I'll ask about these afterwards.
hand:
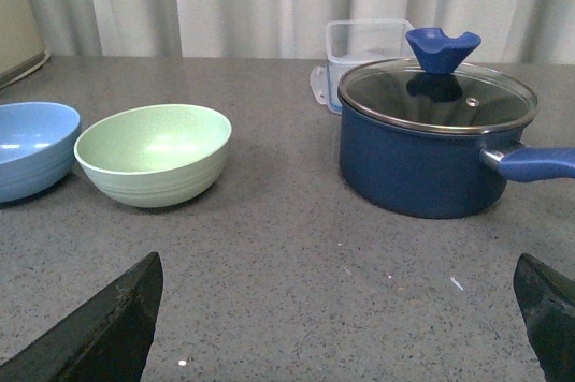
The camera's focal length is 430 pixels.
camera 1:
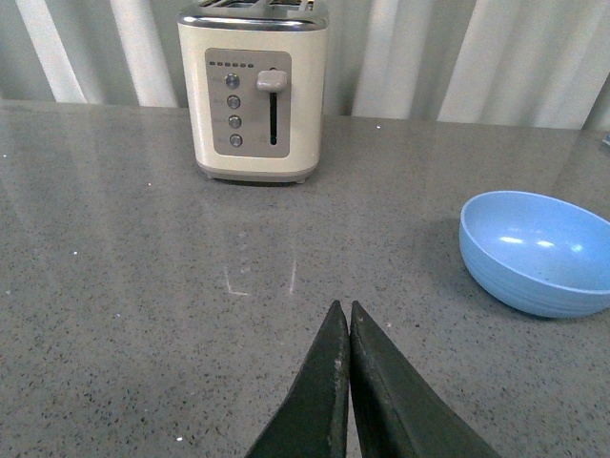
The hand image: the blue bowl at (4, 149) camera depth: 43 cm
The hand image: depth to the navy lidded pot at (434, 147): 32 cm
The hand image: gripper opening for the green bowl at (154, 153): 12 cm
